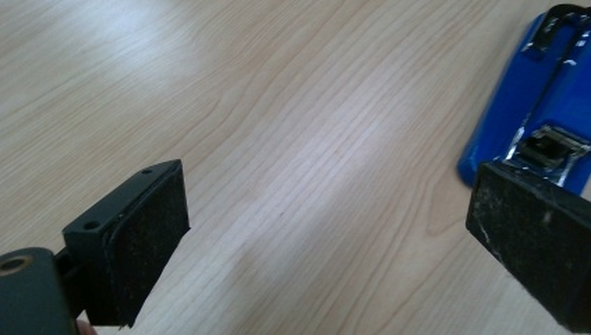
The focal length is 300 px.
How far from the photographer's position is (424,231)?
13.8 centimetres

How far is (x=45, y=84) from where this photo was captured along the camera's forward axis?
18.0cm

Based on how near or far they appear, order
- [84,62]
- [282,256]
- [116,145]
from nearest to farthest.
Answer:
[282,256] < [116,145] < [84,62]

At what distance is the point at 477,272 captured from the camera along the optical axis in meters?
0.130

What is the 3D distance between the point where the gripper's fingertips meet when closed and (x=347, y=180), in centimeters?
4.1

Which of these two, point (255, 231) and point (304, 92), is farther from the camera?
point (304, 92)

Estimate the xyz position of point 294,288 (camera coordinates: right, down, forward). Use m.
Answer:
(0.000, 0.052, 0.129)

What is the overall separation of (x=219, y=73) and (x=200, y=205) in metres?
0.082

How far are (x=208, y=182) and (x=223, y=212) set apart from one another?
18mm

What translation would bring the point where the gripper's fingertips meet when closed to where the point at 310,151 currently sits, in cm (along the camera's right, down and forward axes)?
(-0.2, -1.0, 4.5)

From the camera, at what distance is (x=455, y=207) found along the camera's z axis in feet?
0.467

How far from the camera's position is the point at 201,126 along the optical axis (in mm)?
165

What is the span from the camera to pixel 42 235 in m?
0.142

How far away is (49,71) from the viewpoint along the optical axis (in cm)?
18.4

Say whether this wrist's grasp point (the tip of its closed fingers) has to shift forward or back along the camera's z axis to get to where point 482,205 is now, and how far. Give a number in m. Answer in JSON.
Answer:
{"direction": "back", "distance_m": 0.030}

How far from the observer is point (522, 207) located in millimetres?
69

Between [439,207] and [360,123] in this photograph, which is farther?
[360,123]

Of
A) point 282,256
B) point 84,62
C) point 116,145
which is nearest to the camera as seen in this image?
point 282,256

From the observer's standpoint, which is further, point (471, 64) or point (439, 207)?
point (471, 64)

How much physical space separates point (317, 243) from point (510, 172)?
0.271 ft

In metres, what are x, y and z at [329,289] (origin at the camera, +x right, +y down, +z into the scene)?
(0.014, 0.052, 0.129)

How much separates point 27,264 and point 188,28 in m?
0.179

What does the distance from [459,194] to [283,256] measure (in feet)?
0.291

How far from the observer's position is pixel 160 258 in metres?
0.079

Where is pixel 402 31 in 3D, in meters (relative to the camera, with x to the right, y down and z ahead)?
(0.068, -0.087, 0.191)

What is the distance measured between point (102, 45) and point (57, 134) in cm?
6.6

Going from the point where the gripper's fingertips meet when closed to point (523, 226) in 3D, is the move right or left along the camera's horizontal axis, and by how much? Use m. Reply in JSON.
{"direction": "right", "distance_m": 0.042}
